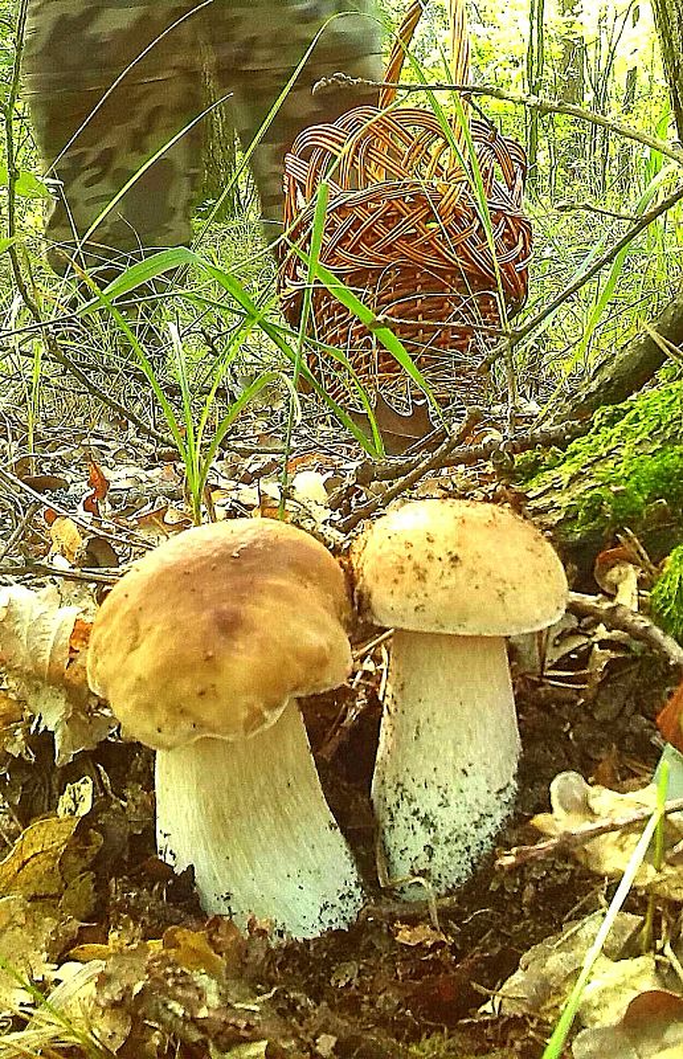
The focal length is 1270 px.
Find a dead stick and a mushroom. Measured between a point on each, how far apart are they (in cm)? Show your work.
Dead stick: at (467, 454), depth ≈ 51.6 cm
Mushroom: at (234, 714), depth ≈ 35.6 cm
Difference in the image plane ≈ 11.6 cm
Depth difference = 51.6 − 35.6 = 16.0 cm
Total distance = √(difference in the image plane² + depth difference²) = √(11.6² + 16.0²) = 19.8 cm
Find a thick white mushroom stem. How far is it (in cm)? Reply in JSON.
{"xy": [444, 757], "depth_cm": 41.9}
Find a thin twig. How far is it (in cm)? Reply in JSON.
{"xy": [410, 475], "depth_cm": 48.3}
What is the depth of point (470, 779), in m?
0.418
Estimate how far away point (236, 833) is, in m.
0.398
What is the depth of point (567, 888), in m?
0.392
